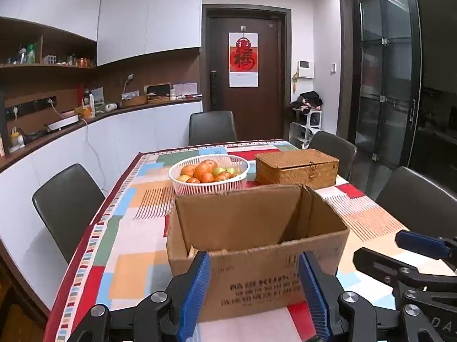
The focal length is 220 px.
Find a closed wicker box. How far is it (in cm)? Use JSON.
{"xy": [297, 169], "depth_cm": 63.1}
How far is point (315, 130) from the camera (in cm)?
213.8
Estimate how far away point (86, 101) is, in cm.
124.3
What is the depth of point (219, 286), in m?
0.26
